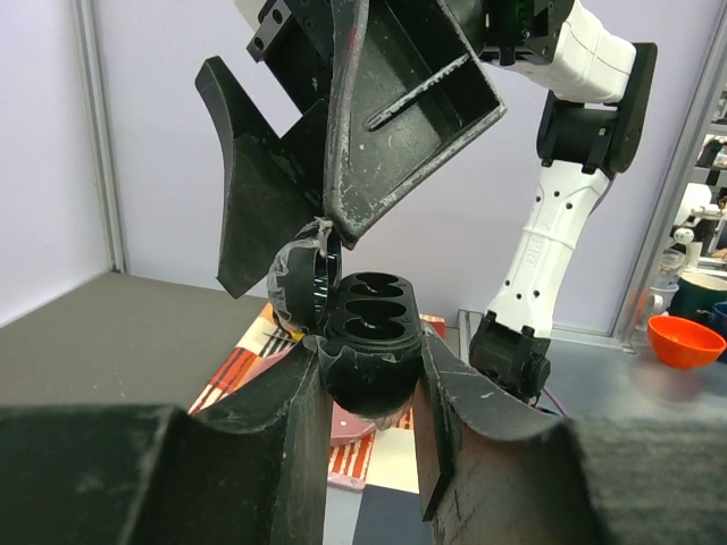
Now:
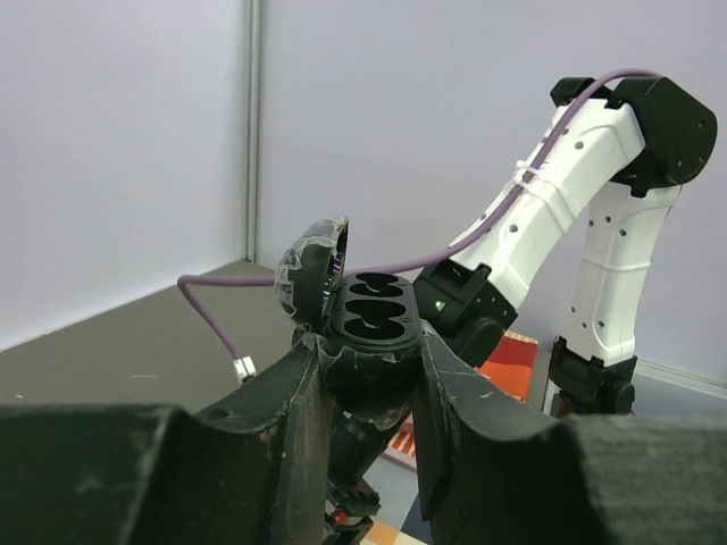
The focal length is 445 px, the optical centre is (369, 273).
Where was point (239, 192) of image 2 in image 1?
[92, 193]
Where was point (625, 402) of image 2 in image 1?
[543, 378]
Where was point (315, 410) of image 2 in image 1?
on the gripper
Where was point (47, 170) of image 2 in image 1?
out of view
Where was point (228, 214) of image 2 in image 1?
[83, 220]
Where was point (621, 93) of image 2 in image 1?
moved
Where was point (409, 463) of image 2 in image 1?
[348, 484]
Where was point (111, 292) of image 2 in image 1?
out of view
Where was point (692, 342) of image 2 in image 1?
[576, 300]
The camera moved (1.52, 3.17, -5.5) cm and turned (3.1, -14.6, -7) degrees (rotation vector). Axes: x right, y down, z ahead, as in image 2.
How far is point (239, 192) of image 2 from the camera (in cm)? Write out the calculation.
Match in image 1: (92, 193)
Lens distortion: small
Without the rotation = (92, 193) rotated by (-3.1, 14.6, 7) degrees = (240, 202)
Parallax in y = 202 - 192 = 10 px
Pixels from centre = 202 - 273 = -71 px
Depth = (focal length * move down - pixels from centre * move ahead) / parallax = (445 * 3.17 - (-71) * (-5.5)) / 10 = (1410.65 - 390.5) / 10 = 1020.15 / 10 = 102.0 cm
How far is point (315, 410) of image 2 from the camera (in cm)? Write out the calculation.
Match in image 1: it moves with the camera, so can't triangulate
Depth by eye ≈ 9.0 cm
